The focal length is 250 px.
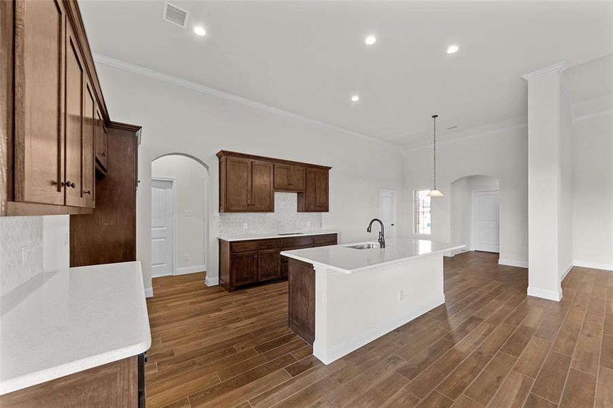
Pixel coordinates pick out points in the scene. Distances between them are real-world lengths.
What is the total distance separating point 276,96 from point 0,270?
170 inches

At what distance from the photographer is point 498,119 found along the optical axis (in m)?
5.92

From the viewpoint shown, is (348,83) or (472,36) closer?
(472,36)

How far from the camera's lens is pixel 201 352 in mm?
2430

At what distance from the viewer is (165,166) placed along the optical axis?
503cm

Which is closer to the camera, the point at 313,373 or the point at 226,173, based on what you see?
the point at 313,373

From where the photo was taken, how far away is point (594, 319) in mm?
3105

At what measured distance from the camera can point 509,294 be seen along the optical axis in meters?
4.00

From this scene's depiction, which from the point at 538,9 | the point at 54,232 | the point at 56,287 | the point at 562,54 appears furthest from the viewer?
the point at 562,54

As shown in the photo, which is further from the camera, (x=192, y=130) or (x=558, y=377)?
(x=192, y=130)

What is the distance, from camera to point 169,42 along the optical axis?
3.20 m

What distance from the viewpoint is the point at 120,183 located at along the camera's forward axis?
8.77 feet

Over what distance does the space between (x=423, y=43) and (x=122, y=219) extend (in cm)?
411

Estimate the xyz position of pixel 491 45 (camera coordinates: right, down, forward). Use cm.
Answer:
(240, -205, 327)

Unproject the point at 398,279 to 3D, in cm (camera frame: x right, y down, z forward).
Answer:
(108, 89, 295)

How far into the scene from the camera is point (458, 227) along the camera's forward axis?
7582 mm

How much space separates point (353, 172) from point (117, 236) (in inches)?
215

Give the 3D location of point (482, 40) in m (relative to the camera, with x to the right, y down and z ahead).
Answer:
(2.20, -2.05, 3.16)

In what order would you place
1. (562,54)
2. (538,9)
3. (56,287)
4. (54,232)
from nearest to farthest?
(56,287), (54,232), (538,9), (562,54)

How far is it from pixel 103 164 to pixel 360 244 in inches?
119

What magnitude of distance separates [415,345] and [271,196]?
130 inches

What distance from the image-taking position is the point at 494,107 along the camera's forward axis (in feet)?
17.1

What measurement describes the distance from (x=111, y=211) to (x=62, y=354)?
225 cm
